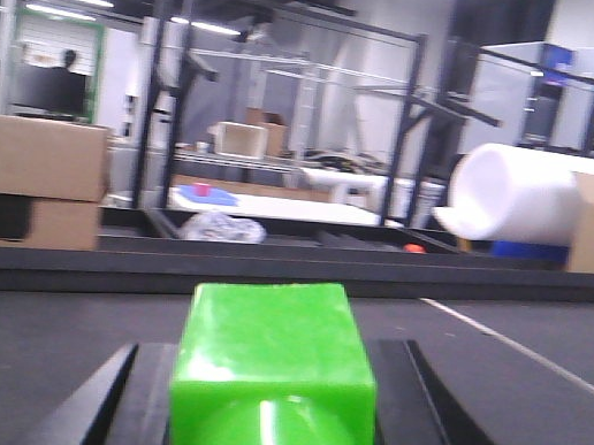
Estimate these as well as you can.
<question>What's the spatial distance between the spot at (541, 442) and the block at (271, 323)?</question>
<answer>79.2 centimeters</answer>
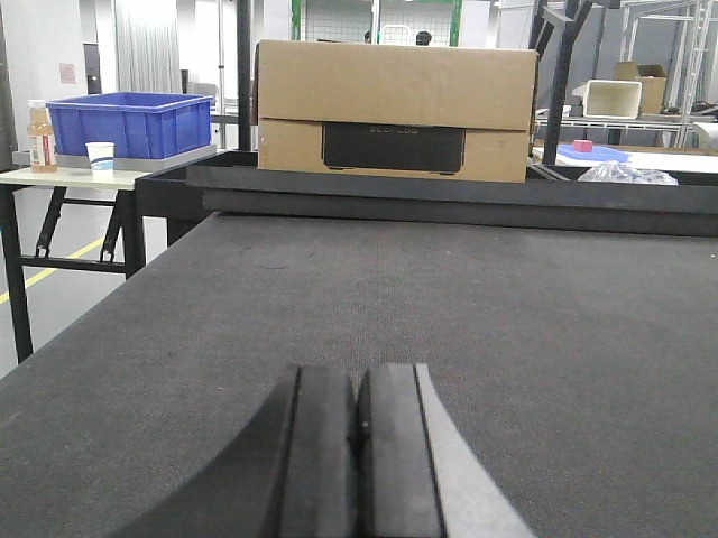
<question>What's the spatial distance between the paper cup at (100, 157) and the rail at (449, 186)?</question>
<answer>92.2 centimeters</answer>
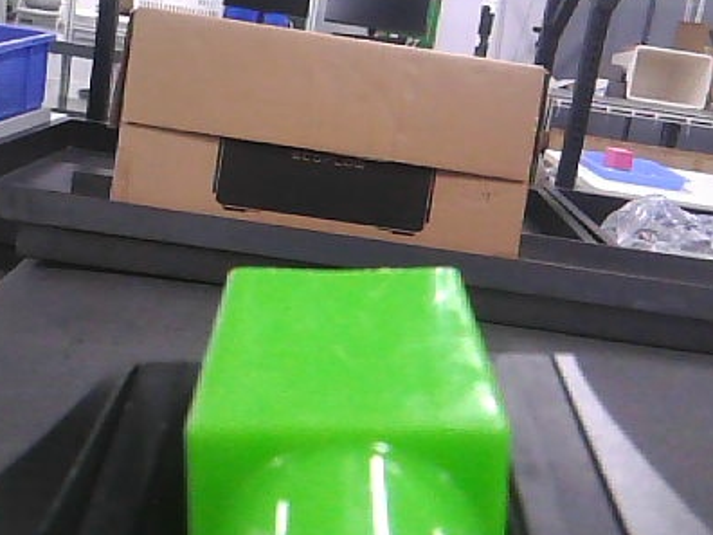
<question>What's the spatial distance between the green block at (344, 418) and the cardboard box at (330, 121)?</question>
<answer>89.3 centimeters</answer>
